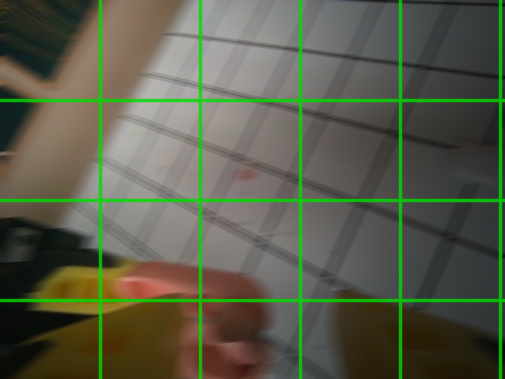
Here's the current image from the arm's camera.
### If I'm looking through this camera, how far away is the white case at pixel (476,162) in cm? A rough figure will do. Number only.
33

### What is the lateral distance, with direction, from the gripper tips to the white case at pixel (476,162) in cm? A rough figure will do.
right by 24

